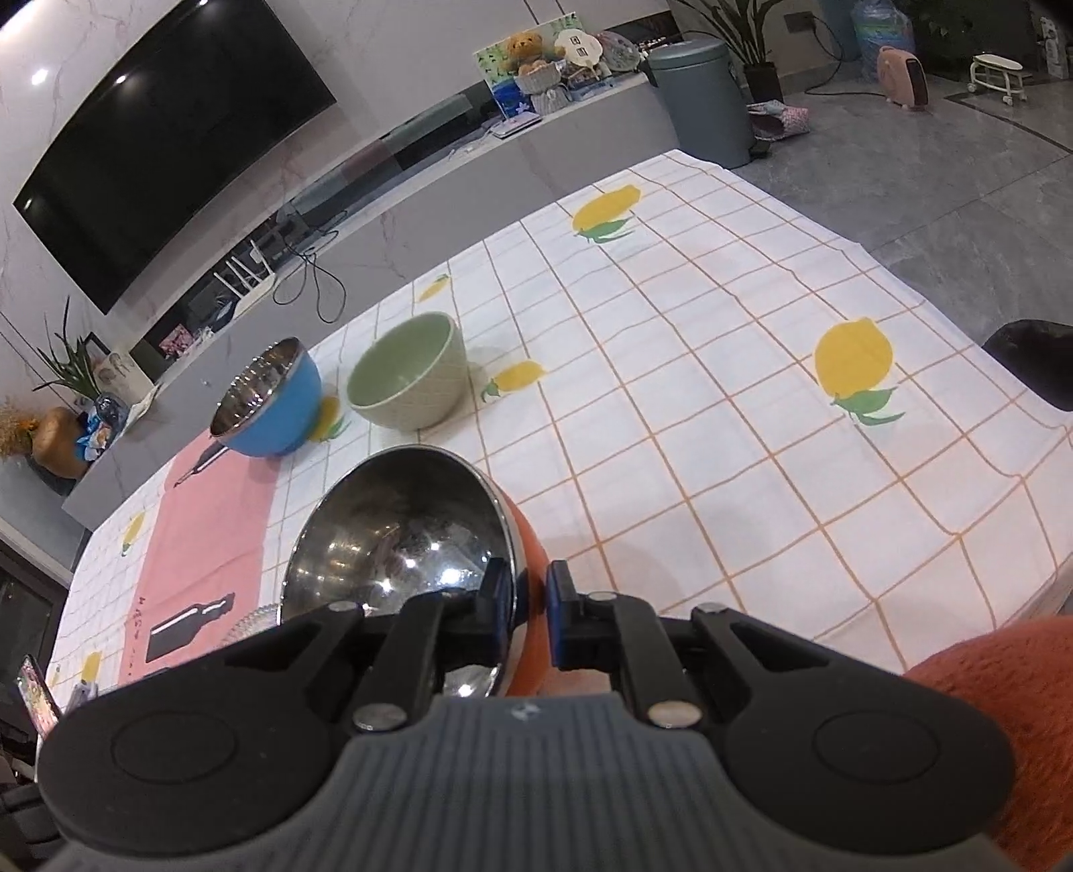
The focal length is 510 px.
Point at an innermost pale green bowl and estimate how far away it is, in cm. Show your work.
Position in the image: (411, 346)
Edges: (348, 398), (449, 319)
Span in pixels = sqrt((449 - 348)^2 + (398 - 319)^2) = 128 px
Real span: about 9.7 cm
Depth = focal length * real span / span in pixels = 510 * 9.7 / 128 = 38.6 cm
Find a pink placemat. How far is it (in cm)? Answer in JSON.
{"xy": [199, 579], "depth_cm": 40.8}
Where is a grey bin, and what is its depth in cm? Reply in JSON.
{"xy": [698, 89], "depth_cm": 105.4}
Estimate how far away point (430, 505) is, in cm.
18.8
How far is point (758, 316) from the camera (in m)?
0.29
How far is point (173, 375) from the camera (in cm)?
156.1
